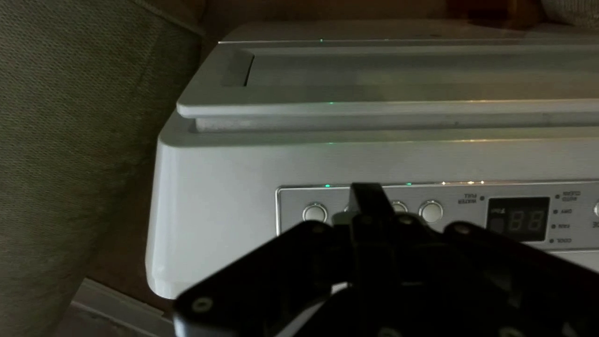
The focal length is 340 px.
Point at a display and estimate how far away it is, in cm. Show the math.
Location: (518, 218)
Edge pixels: (487, 215), (547, 220)
Span in the image = sqrt((547 - 487)**2 + (220 - 215)**2) = 60 px
Physical span ~ 3.9 cm
Depth = focal length * physical span / span in the image = 340 * 3.9 / 60 = 22.1 cm
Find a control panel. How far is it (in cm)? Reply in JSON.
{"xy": [453, 205], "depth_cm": 21.1}
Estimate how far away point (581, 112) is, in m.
0.214
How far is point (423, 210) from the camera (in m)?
0.211
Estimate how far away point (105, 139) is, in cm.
34.6
